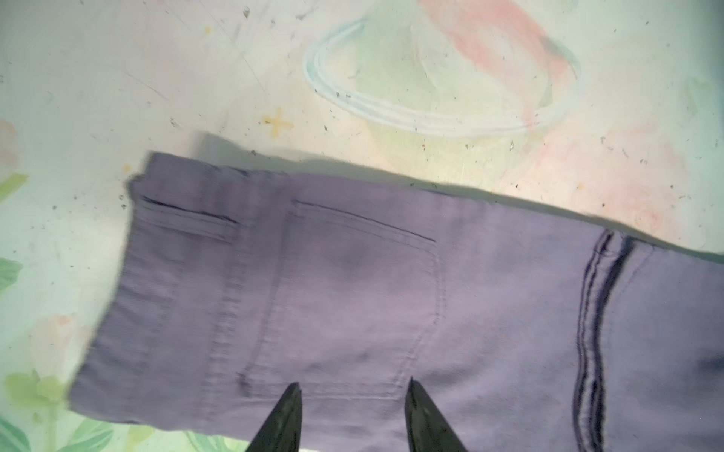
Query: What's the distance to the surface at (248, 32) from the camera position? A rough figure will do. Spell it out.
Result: One hundred ninety-eight millimetres
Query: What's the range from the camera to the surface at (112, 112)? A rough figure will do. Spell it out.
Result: One hundred eighty-one millimetres
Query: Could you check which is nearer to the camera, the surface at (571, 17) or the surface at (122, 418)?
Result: The surface at (122, 418)
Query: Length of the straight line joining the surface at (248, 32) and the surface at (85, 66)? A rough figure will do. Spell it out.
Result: One hundred fourteen millimetres
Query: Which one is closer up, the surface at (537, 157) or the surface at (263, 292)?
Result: The surface at (263, 292)
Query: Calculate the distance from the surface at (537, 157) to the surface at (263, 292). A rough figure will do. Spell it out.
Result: Two hundred seventy-four millimetres
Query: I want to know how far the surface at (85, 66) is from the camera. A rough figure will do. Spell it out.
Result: One hundred seventy-nine millimetres
